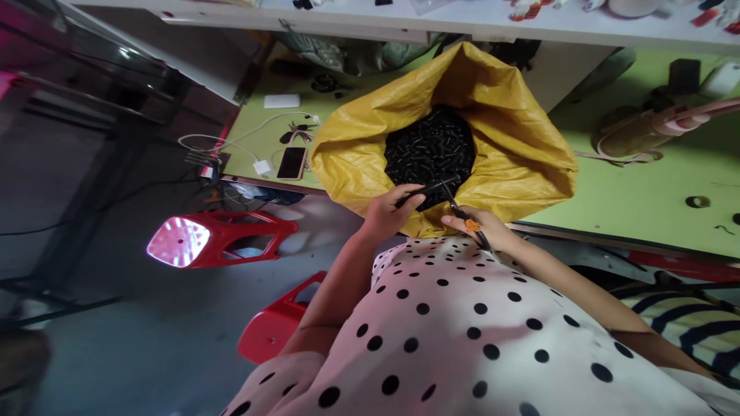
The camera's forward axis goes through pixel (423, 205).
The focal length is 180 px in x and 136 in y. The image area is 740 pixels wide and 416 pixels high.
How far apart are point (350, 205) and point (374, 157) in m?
0.154

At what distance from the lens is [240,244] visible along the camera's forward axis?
166.9 centimetres

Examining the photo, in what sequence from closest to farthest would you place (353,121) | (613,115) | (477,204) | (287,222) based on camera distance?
(353,121), (477,204), (613,115), (287,222)

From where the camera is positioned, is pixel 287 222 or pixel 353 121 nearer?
pixel 353 121

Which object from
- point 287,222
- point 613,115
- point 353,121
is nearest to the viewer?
point 353,121

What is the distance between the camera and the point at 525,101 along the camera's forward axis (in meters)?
0.324

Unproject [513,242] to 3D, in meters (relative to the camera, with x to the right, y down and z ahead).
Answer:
(0.137, 0.074, 0.278)

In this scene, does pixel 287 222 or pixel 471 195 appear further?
pixel 287 222

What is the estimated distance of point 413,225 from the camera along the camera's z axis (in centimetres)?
43.3

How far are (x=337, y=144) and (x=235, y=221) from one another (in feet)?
5.906

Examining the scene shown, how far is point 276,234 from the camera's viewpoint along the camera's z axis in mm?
1446

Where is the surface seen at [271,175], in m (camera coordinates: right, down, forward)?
(-0.544, -0.144, 0.658)

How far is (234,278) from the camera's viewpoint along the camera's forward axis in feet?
4.755

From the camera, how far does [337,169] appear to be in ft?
1.227

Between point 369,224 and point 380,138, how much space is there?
300 mm

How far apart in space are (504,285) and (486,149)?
1.244ft

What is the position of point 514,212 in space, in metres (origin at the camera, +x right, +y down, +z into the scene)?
(0.210, 0.020, 0.421)

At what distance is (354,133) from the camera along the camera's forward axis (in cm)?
33.5

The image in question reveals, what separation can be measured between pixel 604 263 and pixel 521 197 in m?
1.689

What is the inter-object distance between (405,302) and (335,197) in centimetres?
29.5

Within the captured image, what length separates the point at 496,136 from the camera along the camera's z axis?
0.411 meters

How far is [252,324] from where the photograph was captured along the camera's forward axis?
0.891 metres
